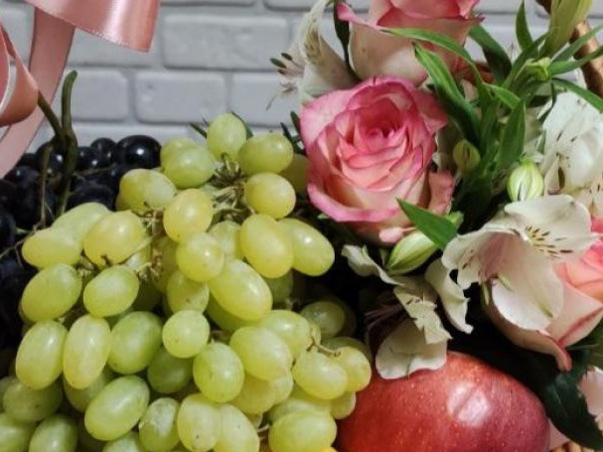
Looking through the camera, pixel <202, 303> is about 0.661 meters away.
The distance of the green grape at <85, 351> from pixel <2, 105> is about 0.107 meters.
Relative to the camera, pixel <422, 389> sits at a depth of 0.692 meters.
